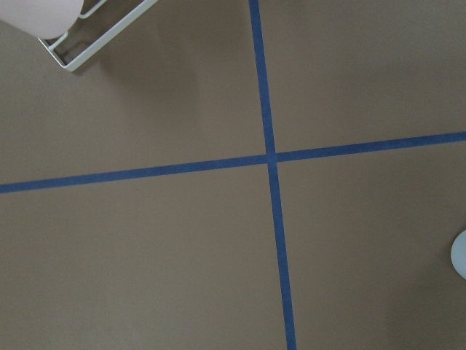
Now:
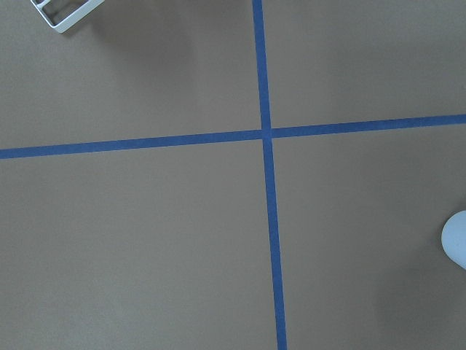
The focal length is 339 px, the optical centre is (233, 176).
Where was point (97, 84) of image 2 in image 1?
[107, 118]
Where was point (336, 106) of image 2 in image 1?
[338, 128]
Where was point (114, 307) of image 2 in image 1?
[130, 331]
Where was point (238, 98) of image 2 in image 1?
[242, 124]
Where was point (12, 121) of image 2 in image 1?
[29, 156]
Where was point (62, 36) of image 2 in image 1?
[73, 75]
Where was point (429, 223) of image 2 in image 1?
[438, 240]
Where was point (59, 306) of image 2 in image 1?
[78, 331]
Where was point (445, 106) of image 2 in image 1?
[448, 124]
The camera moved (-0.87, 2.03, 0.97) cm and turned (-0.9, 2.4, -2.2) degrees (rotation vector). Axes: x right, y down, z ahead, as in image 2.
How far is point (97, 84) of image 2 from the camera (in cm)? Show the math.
Match in image 1: (107, 118)
Lens distortion: small
Without the rotation = (107, 118) rotated by (0.9, -2.4, 2.2) degrees = (93, 106)
Parallax in y = 106 - 84 = 22 px
Pixels from centre = 106 - 176 = -70 px
Depth = (focal length × move down - pixels from centre × move ahead) / parallax = (339 × 2.03 - (-70) × 0.97) / 22 = (688.17 - (-67.9)) / 22 = 756.07 / 22 = 34.4 cm
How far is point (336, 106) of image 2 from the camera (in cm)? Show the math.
Match in image 1: (338, 128)
Lens distortion: small
Without the rotation = (338, 128) rotated by (0.9, -2.4, 2.2) degrees = (325, 127)
Parallax in y = 127 - 106 = 21 px
Pixels from centre = 127 - 176 = -49 px
Depth = (focal length × move down - pixels from centre × move ahead) / parallax = (339 × 2.03 - (-49) × 0.97) / 21 = (688.17 - (-47.53)) / 21 = 735.7 / 21 = 35.0 cm
